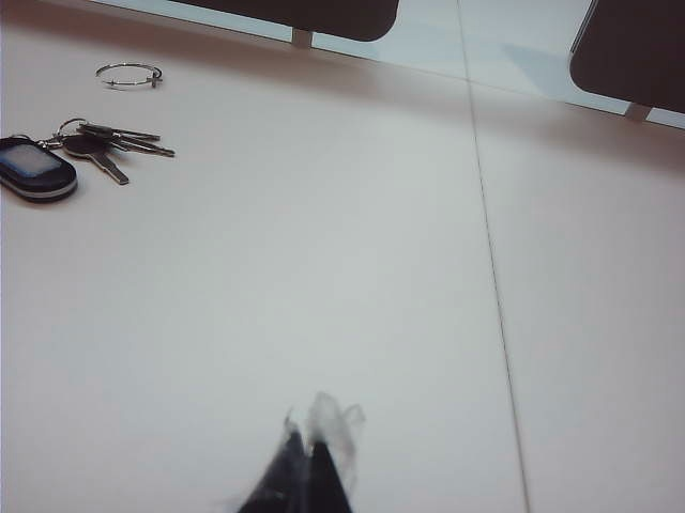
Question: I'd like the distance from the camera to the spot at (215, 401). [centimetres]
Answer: 21.9 cm

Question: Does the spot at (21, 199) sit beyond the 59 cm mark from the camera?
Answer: no

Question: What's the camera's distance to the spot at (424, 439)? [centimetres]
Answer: 22.1 cm

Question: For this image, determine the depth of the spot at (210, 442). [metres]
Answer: 0.205 m

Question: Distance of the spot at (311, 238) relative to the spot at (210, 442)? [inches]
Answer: 5.8 in

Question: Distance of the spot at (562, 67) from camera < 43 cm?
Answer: no

